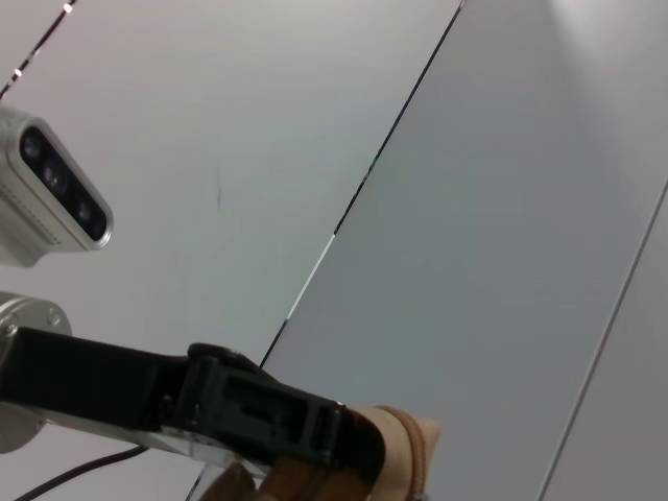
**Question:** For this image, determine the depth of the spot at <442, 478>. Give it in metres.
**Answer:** ~0.568m

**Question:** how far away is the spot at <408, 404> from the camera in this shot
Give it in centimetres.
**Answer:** ~62.6cm

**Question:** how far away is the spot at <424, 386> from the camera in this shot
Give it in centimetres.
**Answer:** ~62.6cm

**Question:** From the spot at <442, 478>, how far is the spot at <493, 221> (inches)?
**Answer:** ~10.4in

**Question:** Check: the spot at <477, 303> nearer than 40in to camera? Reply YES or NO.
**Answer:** YES

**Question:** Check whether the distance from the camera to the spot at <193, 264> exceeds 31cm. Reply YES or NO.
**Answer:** YES

